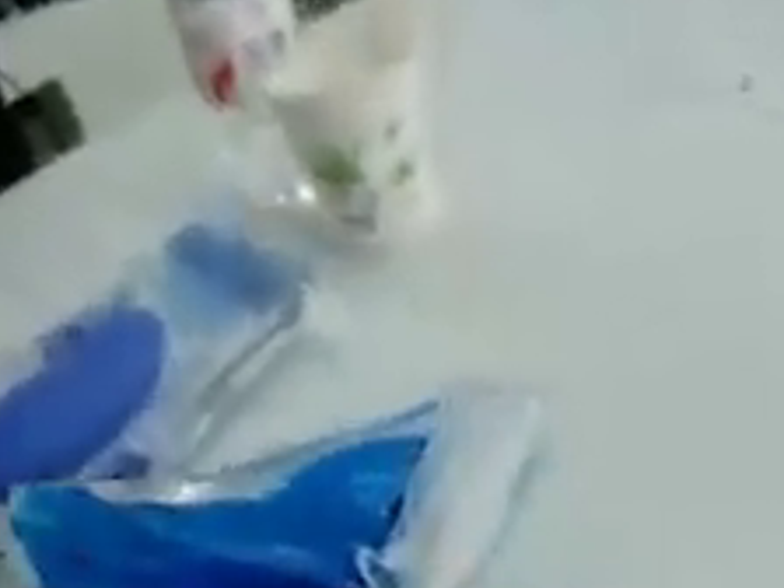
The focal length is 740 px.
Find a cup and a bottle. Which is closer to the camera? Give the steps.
Cup: at (348, 99), depth ≈ 28.6 cm
Bottle: at (232, 5), depth ≈ 32.6 cm
Comparison: 28.6 < 32.6
Closer: cup
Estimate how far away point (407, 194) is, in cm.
31.8
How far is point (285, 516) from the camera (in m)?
0.143
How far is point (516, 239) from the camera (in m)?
0.308
